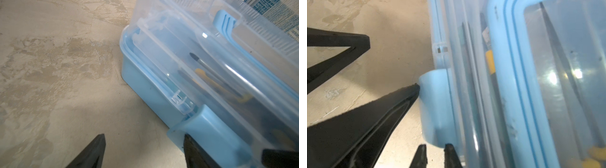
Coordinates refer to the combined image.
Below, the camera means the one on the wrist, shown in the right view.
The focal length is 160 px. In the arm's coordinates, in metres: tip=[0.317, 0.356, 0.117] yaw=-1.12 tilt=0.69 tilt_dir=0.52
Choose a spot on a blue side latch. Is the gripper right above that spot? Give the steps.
Blue side latch: pixel (434, 106)
Going straight down, the gripper lands at: (434, 151)
Gap right in the picture ~ 0.001 m
Gap up in the picture ~ 0.026 m
Picture right, in the arm's axes = (cos(yaw), sin(yaw)) = (cos(-1.12), sin(-1.12)) = (0.436, -0.900)
Picture up, in the arm's axes = (-sin(yaw), cos(yaw)) = (0.900, 0.436)
Move = gap right * picture right + gap up * picture up = 0.001 * (0.436, -0.900) + 0.026 * (0.900, 0.436) = (0.024, 0.010) m
Goal = tip + move = (0.317, 0.356) + (0.024, 0.010) = (0.341, 0.366) m
Length of the move = sqrt(0.024**2 + 0.010**2) = 0.026 m
Lined up (within 0.02 m)? 0.026 >= 0.02, so no
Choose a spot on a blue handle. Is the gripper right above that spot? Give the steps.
Blue handle: pixel (506, 22)
Going straight down, the gripper lands at: (434, 151)
Gap right in the picture ~ 0.040 m
Gap up in the picture ~ 0.067 m
Picture right, in the arm's axes = (cos(yaw), sin(yaw)) = (cos(-1.12), sin(-1.12)) = (0.436, -0.900)
Picture up, in the arm's axes = (-sin(yaw), cos(yaw)) = (0.900, 0.436)
Move = gap right * picture right + gap up * picture up = 0.040 * (0.436, -0.900) + 0.067 * (0.900, 0.436) = (0.078, -0.007) m
Goal = tip + move = (0.317, 0.356) + (0.078, -0.007) = (0.395, 0.349) m
Length of the move = sqrt(0.078**2 + (-0.007)**2) = 0.078 m
Lined up (within 0.02 m)? 0.078 >= 0.02, so no
